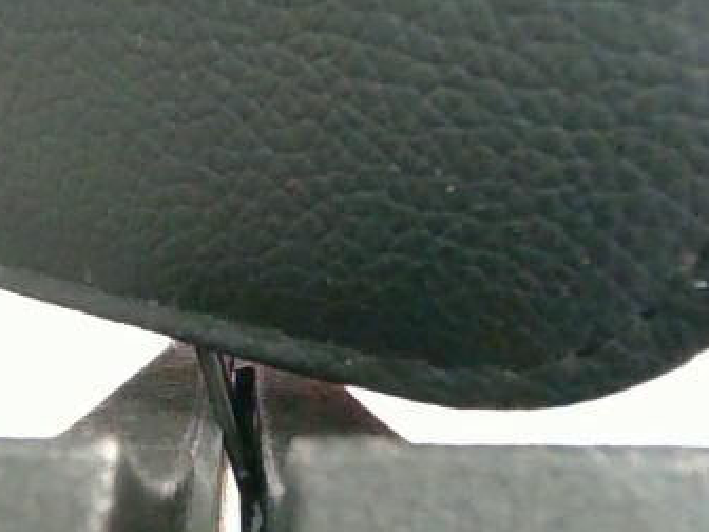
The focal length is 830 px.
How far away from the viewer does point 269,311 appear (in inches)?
2.85

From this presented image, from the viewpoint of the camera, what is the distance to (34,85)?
6.9 cm

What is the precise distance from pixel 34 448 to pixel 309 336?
0.132 ft

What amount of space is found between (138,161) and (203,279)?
0.039ft

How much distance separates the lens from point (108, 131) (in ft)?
0.225

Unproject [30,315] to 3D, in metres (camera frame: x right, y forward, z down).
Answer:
(-0.203, 0.503, 0.032)

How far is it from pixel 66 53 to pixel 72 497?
1.77 inches

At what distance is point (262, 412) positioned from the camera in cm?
8.7

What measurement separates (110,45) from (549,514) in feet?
0.161

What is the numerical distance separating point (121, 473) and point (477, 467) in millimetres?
17

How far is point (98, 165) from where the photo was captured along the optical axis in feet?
0.232

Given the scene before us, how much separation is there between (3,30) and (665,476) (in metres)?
0.061

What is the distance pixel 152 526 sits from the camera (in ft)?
0.150

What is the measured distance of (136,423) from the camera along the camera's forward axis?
0.269ft

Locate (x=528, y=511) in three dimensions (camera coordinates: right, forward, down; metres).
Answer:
(0.007, 0.035, 0.010)

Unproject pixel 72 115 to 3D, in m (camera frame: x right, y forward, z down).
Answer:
(-0.024, 0.069, -0.013)

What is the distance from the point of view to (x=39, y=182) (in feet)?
0.244

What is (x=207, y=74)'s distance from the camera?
0.063 metres
